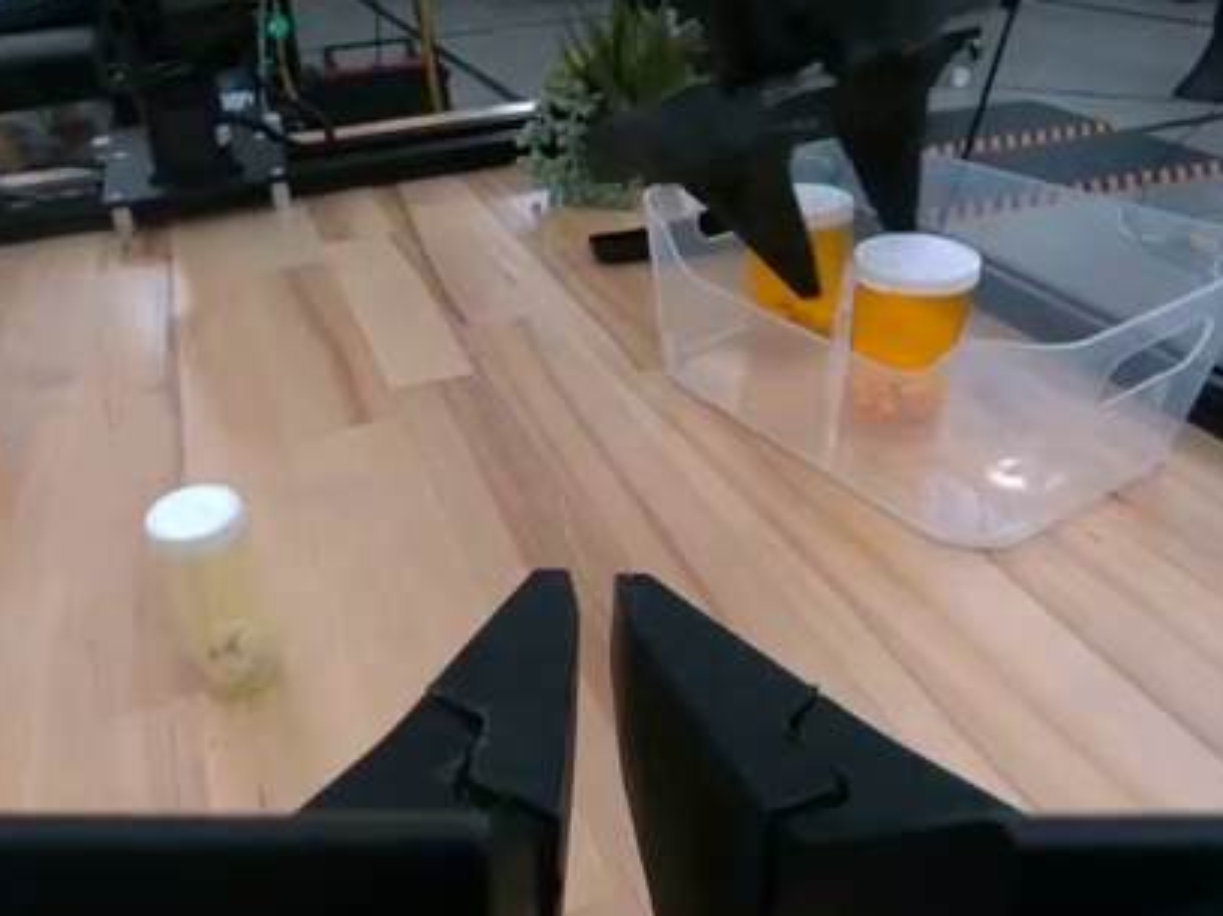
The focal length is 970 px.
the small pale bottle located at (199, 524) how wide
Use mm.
24 mm

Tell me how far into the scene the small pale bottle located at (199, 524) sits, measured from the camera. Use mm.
272 mm

